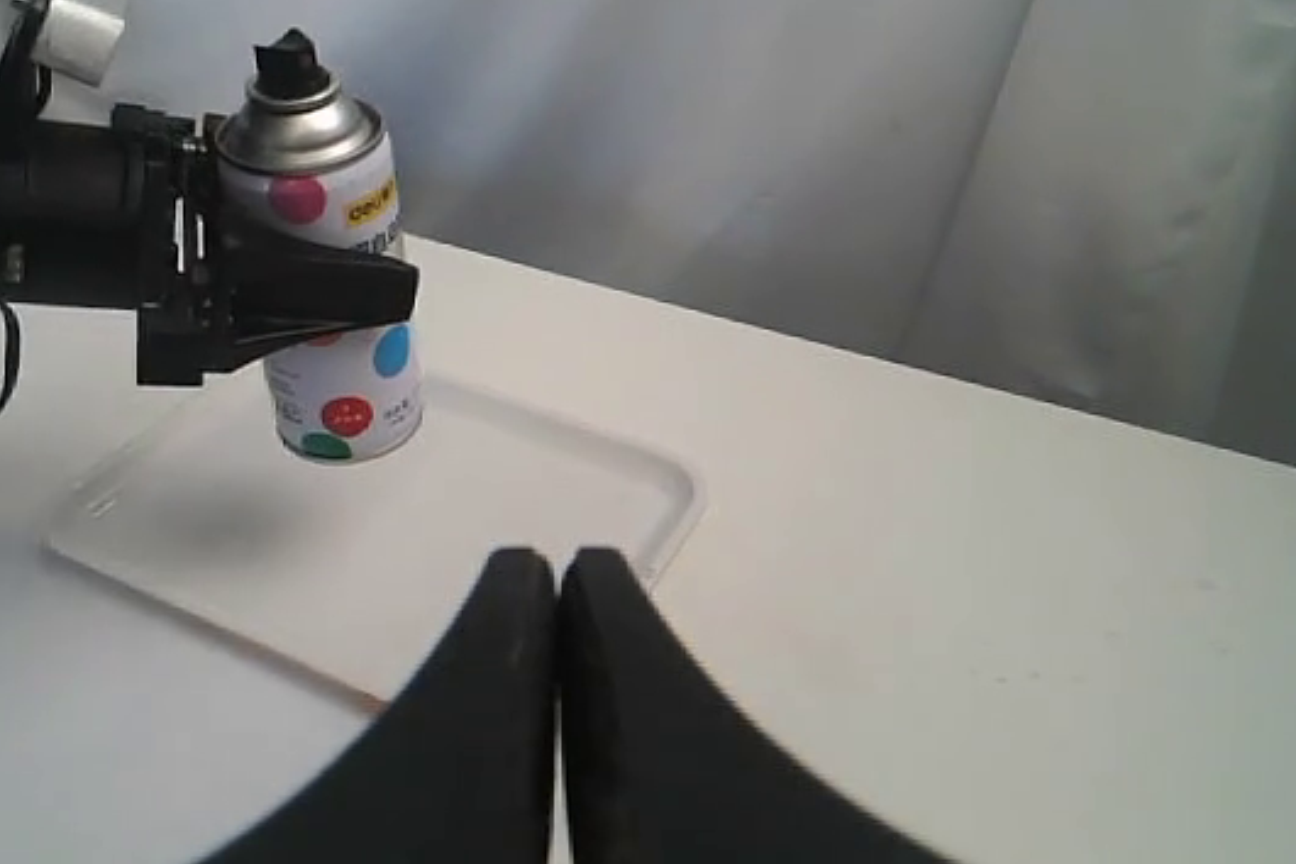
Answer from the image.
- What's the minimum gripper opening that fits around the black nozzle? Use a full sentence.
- The width across the black nozzle works out to 2.1 cm.
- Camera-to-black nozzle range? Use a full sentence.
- The camera sees the black nozzle at a depth of 37.0 cm.
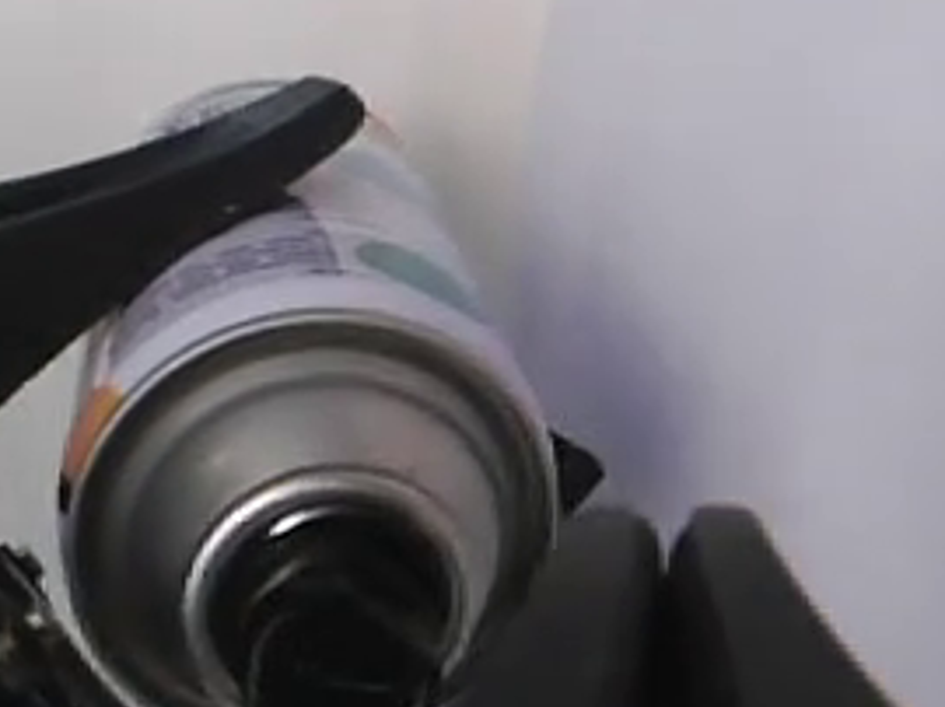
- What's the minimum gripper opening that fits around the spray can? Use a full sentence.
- The width across the spray can works out to 6.2 cm.
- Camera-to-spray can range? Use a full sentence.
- The camera sees the spray can at a depth of 20.1 cm.
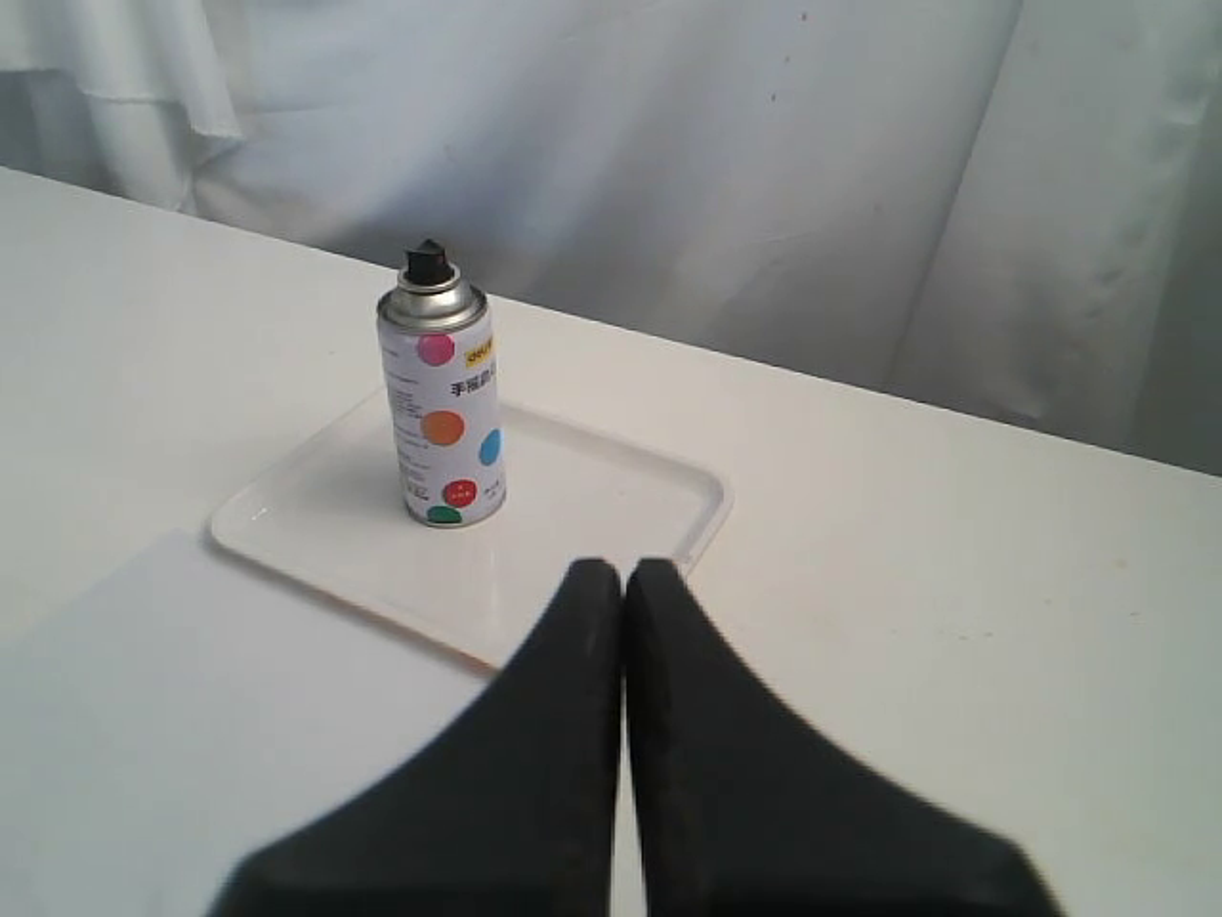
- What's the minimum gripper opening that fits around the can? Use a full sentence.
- The width across the can works out to 5.5 cm.
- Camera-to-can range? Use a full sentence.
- The camera sees the can at a depth of 46.0 cm.
